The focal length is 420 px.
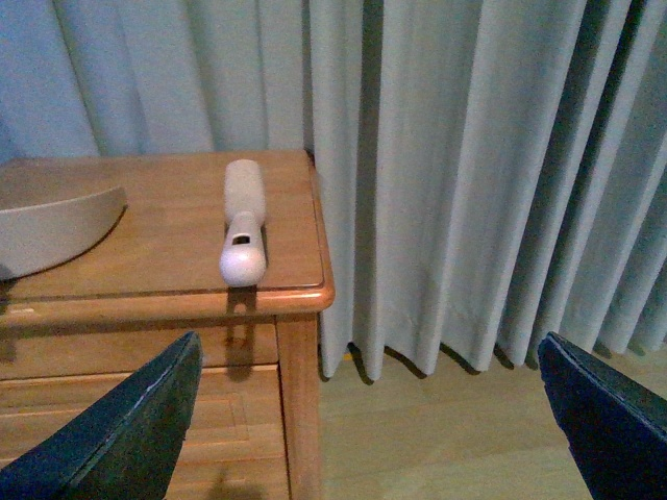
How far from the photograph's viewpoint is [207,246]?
428mm

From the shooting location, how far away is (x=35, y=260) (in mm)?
374

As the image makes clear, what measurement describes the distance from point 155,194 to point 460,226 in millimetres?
512

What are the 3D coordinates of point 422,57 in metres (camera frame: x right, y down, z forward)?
(0.140, -0.309, 0.646)

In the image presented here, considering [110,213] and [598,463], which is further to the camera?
[110,213]

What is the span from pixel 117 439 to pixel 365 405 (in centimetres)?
91.0

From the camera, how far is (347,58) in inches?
24.42

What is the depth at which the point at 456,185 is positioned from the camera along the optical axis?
707 mm

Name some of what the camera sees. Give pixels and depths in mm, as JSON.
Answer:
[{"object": "light wooden floor", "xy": [438, 439], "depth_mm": 840}]

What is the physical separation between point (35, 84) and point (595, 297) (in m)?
1.12

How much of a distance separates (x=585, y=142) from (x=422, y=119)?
0.27m

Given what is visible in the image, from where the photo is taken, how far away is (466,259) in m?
0.84

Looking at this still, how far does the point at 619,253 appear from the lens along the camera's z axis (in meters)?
0.83

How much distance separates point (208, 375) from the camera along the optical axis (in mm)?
415

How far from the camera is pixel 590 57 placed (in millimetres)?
617

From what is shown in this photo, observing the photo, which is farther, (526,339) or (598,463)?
(526,339)

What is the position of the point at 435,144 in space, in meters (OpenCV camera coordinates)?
(0.177, -0.192, 0.718)

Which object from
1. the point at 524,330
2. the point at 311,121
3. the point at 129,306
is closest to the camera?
the point at 129,306
